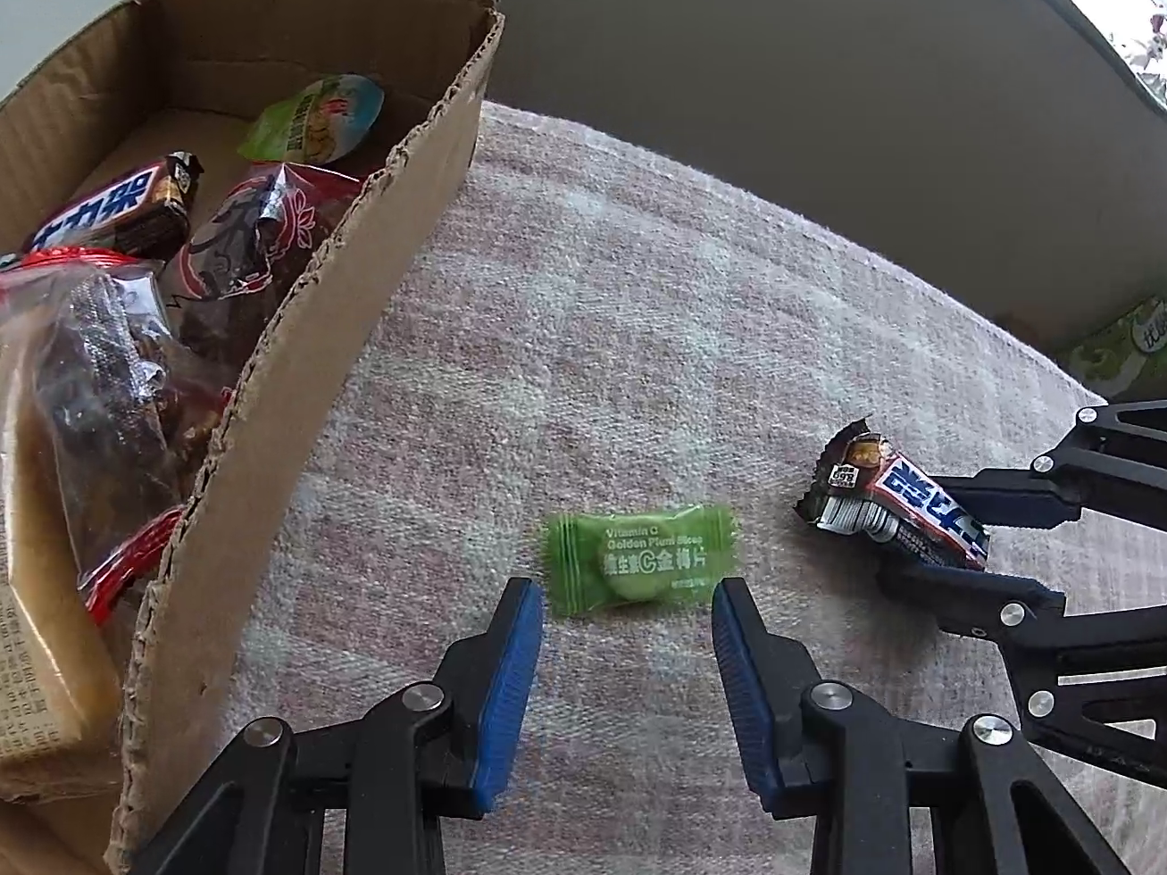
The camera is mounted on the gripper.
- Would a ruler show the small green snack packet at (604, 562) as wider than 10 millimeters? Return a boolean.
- true
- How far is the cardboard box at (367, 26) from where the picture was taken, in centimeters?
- 11.7 centimeters
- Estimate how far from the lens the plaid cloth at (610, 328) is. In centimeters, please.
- 15.9 centimeters
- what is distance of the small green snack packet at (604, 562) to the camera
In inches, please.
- 5.1 inches
